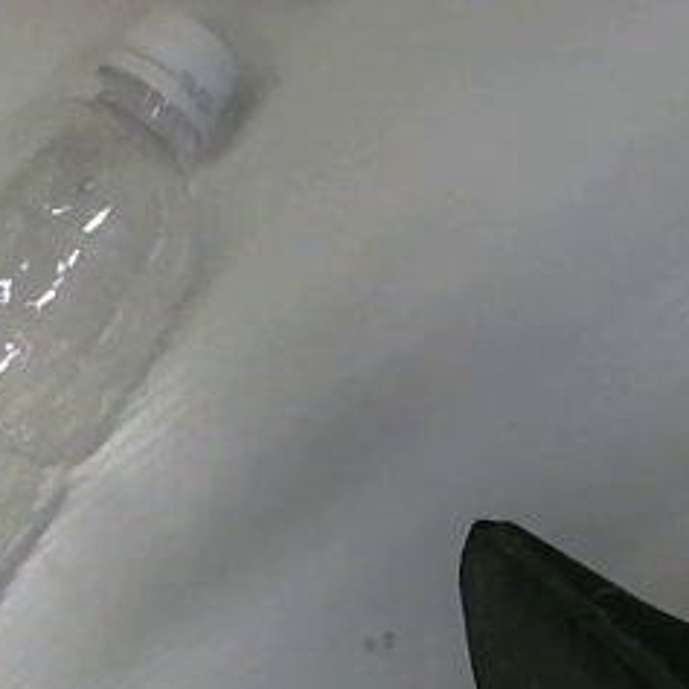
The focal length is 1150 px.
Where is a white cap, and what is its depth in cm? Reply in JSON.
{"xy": [170, 53], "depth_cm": 28.4}
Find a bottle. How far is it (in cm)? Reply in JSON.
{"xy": [47, 315], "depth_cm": 31.9}
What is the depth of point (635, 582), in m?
0.320
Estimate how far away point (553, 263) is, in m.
0.324
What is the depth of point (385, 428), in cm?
32.2
